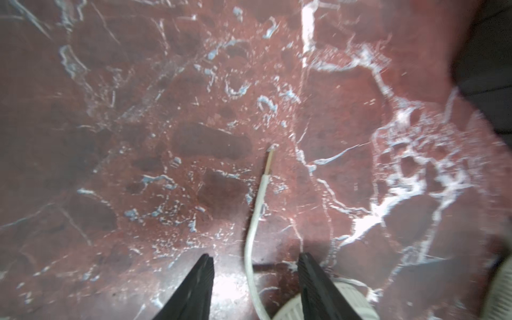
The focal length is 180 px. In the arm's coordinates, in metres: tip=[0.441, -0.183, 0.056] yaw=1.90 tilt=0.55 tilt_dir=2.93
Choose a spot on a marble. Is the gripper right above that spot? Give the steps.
Marble: pixel (152, 95)
Where the gripper would land: (239, 233)
Error right in the image ≈ -0.056 m
Error up in the image ≈ 0.089 m
Image right, in the arm's axes = (cos(yaw), sin(yaw)) = (cos(1.90), sin(1.90)) = (-0.323, 0.946)
Image up, in the arm's axes = (-sin(yaw), cos(yaw)) = (-0.946, -0.323)
Move = error right · image right + error up · image up = -0.056 · (-0.323, 0.946) + 0.089 · (-0.946, -0.323) = (-0.066, -0.082) m
Goal = tip + move = (0.441, -0.183) + (-0.066, -0.082) = (0.375, -0.265) m
Distance to move = √((-0.066)² + (-0.082)²) = 0.105 m
Lined up (within 0.02 m)? 0.105 ≥ 0.02, so no
